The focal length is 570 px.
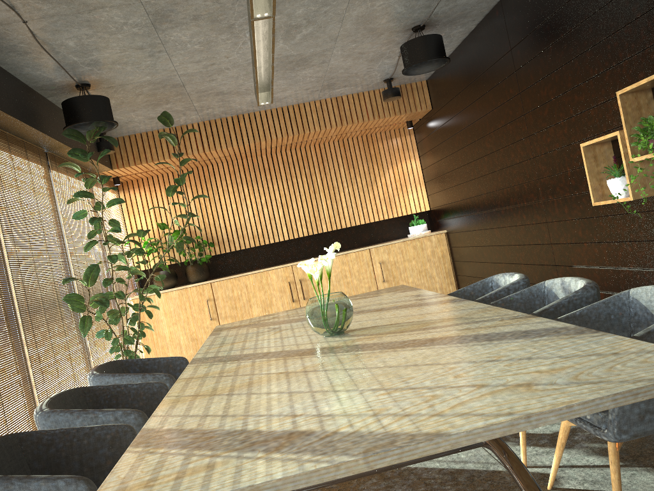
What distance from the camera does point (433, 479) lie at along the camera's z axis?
3.31 m

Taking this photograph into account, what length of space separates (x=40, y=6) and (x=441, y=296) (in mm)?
3478

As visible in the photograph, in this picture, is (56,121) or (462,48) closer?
(56,121)

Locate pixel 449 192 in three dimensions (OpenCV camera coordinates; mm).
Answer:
(1801, -776, 8342)

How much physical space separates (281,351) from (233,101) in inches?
191

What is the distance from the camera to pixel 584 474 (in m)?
3.01

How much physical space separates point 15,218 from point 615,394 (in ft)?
16.4

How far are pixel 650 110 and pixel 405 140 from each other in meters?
5.69

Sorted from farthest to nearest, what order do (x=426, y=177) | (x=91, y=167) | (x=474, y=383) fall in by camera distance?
(x=426, y=177) > (x=91, y=167) > (x=474, y=383)

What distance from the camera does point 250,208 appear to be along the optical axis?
9.14 metres

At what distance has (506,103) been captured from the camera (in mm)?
5980

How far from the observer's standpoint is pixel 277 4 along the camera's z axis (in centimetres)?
469

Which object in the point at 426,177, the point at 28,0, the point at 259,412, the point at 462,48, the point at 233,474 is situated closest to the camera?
the point at 233,474

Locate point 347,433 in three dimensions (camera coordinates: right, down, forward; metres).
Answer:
(0.06, 0.55, 1.66)

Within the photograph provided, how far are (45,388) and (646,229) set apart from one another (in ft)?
16.5

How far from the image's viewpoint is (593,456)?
10.4 feet

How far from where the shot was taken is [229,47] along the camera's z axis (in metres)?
5.43

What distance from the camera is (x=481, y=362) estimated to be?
211cm

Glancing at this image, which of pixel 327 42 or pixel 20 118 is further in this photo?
pixel 327 42

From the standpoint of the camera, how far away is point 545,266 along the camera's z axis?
5.88 m

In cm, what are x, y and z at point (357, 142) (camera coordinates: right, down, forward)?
(50, -169, 934)

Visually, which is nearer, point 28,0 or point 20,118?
point 28,0

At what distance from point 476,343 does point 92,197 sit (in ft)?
15.2
